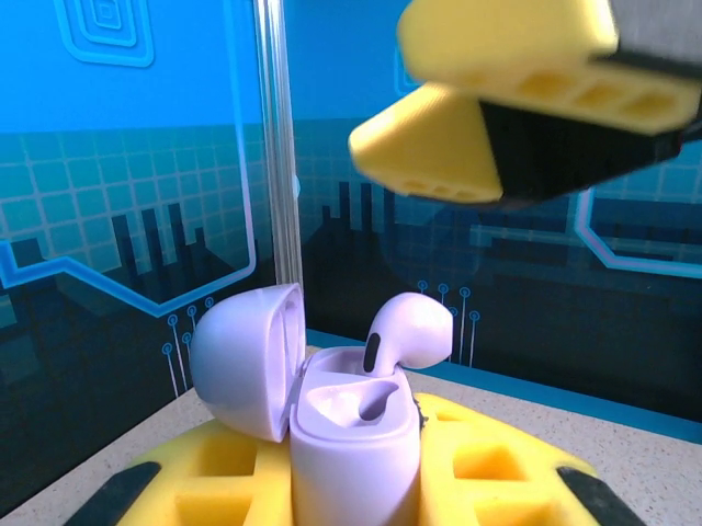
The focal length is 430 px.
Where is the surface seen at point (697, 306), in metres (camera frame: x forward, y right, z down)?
(0.547, 0.448, 0.057)

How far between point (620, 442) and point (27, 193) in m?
0.761

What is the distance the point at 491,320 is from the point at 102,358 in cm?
56.9

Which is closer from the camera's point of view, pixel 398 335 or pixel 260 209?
pixel 398 335

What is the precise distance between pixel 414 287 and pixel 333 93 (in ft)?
1.158

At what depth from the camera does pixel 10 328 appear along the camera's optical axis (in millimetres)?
455

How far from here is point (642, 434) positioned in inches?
21.72

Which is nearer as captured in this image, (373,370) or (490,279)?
(373,370)

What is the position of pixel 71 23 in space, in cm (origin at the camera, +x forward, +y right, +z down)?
(47.1, -31.1, -26.7)

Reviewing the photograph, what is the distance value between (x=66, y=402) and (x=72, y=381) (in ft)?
0.082

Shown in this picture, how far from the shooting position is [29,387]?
476mm

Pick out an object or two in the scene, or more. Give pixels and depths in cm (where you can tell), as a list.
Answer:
- clear post (275, 164)
- lilac charging case (352, 439): 5.7 cm

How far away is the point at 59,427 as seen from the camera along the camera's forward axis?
0.511 meters

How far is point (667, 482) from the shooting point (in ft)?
1.574

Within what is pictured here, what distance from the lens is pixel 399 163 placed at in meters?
0.154

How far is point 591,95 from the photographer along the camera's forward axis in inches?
3.30

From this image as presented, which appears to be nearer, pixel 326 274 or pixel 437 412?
pixel 437 412

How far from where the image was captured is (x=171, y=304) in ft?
2.077
